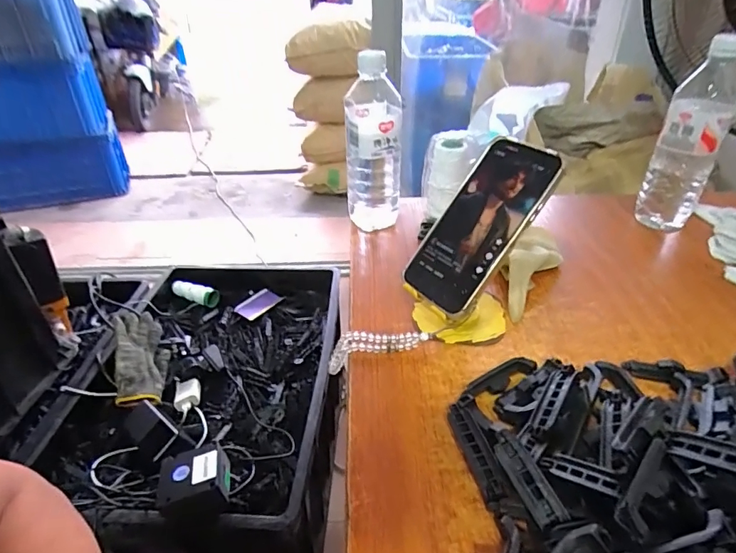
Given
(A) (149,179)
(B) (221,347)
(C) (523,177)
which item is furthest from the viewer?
(A) (149,179)

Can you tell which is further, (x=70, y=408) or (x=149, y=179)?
(x=149, y=179)

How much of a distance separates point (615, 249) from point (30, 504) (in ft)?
2.084

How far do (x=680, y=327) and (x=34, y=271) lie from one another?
0.973 metres

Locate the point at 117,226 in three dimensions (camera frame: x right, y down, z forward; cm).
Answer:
(-109.4, -21.9, 196.4)

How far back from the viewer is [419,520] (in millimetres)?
294

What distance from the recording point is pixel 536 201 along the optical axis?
38.7 cm

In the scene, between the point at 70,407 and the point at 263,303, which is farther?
the point at 263,303

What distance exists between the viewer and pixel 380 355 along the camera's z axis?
0.411 meters

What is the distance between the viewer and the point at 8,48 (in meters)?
1.833

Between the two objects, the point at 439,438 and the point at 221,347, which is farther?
the point at 221,347

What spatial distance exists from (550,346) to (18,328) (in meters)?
0.796

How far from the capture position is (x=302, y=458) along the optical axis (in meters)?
0.649

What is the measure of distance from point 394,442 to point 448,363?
95 mm

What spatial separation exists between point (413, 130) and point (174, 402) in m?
1.258

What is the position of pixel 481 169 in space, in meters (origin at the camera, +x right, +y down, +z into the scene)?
(0.109, -0.103, 0.434)

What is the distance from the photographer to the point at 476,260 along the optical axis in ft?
1.320

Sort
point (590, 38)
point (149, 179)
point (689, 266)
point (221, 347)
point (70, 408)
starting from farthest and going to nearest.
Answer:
point (149, 179) → point (590, 38) → point (221, 347) → point (70, 408) → point (689, 266)

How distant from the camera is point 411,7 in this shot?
1354mm

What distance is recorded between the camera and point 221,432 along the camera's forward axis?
74.0cm

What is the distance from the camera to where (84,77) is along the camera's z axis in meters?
1.961

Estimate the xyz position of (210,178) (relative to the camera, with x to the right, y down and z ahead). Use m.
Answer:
(-0.817, -0.507, 2.334)

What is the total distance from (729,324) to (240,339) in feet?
2.636
